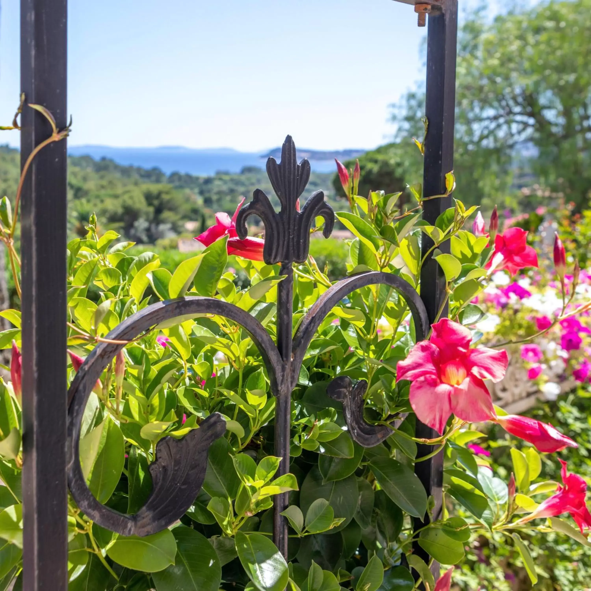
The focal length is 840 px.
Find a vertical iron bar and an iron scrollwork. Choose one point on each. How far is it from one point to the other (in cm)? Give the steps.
Vertical iron bar: pixel (282, 400), depth ≈ 76.5 cm
Iron scrollwork: pixel (277, 360), depth ≈ 75.0 cm
Offset in the image plane ≈ 3.7 cm
Depth offset = 76.5 − 75.0 = 1.5 cm
Total distance = √(offset in the image plane² + depth offset²) = √(3.7² + 1.5²) = 4.0 cm
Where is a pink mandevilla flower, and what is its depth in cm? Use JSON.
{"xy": [451, 376], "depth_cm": 77.3}
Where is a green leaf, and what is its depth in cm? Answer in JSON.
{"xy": [107, 461], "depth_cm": 68.2}
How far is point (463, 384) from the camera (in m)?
0.75
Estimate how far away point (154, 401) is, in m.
0.72
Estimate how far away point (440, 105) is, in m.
0.91
